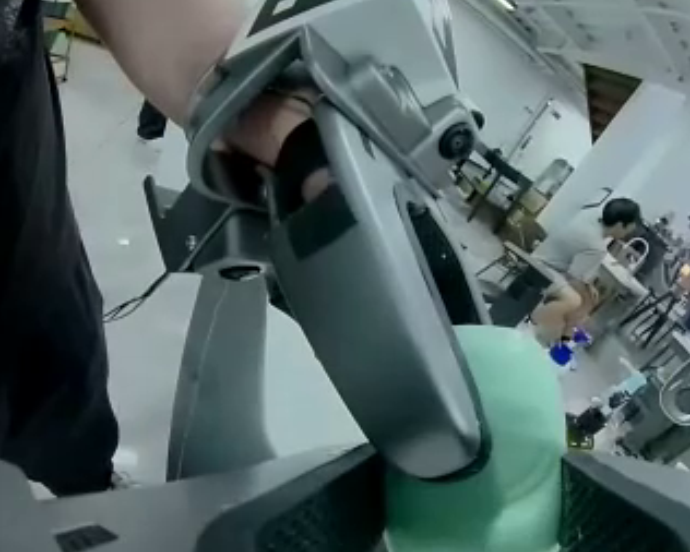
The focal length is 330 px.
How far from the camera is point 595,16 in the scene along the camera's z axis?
2414mm

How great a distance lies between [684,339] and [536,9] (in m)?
4.04

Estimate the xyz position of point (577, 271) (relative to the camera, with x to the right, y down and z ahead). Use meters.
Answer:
(1.438, -0.038, 1.728)

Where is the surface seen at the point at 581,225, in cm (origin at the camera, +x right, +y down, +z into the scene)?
(151.4, -35.6, 177.3)

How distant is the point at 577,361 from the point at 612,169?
224.5cm

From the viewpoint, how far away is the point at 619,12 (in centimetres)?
199.5

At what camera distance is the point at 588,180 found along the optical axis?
2939 millimetres

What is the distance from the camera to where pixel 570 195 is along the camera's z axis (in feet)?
10.22

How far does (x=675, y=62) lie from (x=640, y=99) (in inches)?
27.05

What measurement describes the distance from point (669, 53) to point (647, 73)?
1.828 feet

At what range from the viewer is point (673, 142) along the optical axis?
183.6 cm

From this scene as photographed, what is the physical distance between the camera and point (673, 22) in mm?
1473

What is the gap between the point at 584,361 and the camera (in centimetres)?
221.1

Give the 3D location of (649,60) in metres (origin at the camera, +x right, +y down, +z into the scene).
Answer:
(2.912, -2.407, 2.109)

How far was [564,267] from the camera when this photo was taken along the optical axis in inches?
73.39

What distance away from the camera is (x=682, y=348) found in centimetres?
137.3
